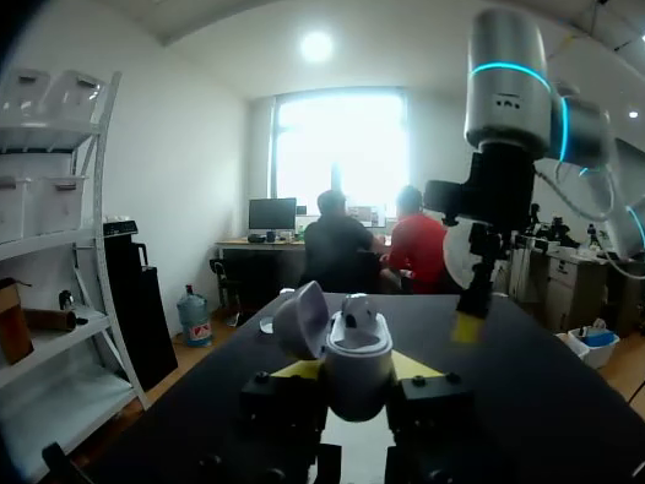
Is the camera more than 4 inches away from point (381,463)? Yes
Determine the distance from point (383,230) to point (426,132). My estimate is 1234 millimetres.
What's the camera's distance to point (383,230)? Its depth is about 2814 millimetres.
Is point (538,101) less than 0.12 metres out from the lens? No
